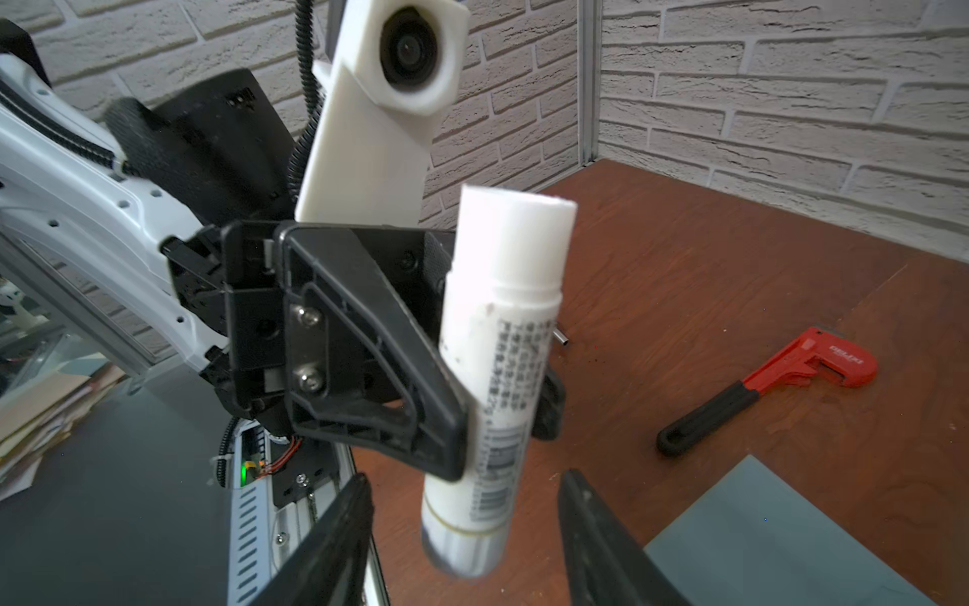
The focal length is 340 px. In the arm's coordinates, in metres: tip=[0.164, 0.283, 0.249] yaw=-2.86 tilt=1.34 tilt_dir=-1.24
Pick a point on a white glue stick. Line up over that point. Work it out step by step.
White glue stick: at (502, 295)
Where the gripper would land: (460, 490)
Error right in the image ≈ 0.021 m
Error up in the image ≈ 0.009 m
Image right, in the arm's axes = (cos(yaw), sin(yaw)) = (cos(-2.86), sin(-2.86)) = (-0.961, -0.278)
Image up, in the arm's axes = (-sin(yaw), cos(yaw)) = (0.278, -0.961)
Move = error right * image right + error up * image up = 0.021 * (-0.961, -0.278) + 0.009 * (0.278, -0.961) = (-0.018, -0.014) m
Target = tip + move = (0.164, 0.283) + (-0.018, -0.014) = (0.146, 0.269) m
Distance to move = sqrt((-0.018)^2 + (-0.014)^2) = 0.023 m
Lined up to begin with (within 0.02 m)? 0.023 >= 0.02, so no
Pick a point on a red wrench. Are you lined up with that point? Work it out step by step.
Red wrench: at (819, 352)
Where the gripper would land: (460, 490)
Error right in the image ≈ 0.311 m
Error up in the image ≈ 0.178 m
Image right, in the arm's axes = (cos(yaw), sin(yaw)) = (cos(-2.86), sin(-2.86)) = (-0.961, -0.278)
Image up, in the arm's axes = (-sin(yaw), cos(yaw)) = (0.278, -0.961)
Move = error right * image right + error up * image up = 0.311 * (-0.961, -0.278) + 0.178 * (0.278, -0.961) = (-0.249, -0.258) m
Target = tip + move = (0.164, 0.283) + (-0.249, -0.258) = (-0.085, 0.025) m
Distance to move = sqrt((-0.249)^2 + (-0.258)^2) = 0.359 m
Lined up (within 0.02 m)? 0.359 >= 0.02, so no
